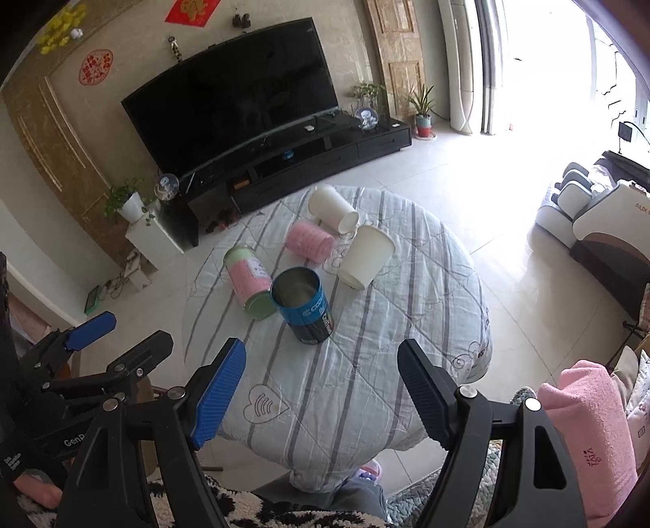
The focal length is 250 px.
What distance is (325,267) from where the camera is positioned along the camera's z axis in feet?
1.513

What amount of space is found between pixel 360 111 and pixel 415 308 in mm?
1913

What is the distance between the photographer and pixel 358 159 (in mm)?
1863

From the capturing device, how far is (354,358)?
1.147ft

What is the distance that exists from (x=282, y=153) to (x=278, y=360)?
1.784m

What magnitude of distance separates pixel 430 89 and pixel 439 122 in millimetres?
549

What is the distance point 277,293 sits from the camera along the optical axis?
0.323m

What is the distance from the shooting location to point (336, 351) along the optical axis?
364mm

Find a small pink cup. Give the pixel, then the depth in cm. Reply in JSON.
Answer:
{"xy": [309, 240], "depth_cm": 43.7}

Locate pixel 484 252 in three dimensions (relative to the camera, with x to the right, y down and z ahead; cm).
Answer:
(93.0, -14.9, 120.1)

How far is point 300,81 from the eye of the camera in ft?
4.649

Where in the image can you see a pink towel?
(589, 431)

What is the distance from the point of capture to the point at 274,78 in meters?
1.333

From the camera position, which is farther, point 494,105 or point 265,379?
point 494,105

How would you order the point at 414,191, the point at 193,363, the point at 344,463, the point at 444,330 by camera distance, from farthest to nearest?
the point at 414,191 > the point at 193,363 > the point at 444,330 > the point at 344,463

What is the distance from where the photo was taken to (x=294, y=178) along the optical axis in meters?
1.785

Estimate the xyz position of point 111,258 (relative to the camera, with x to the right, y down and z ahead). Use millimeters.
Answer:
(-2078, -203, 1842)

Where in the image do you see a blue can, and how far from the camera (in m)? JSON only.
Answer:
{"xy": [303, 305], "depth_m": 0.297}

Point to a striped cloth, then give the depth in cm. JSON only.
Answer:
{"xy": [366, 366], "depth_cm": 33.9}

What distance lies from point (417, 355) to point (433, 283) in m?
0.318

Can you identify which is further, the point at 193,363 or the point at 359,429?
the point at 193,363
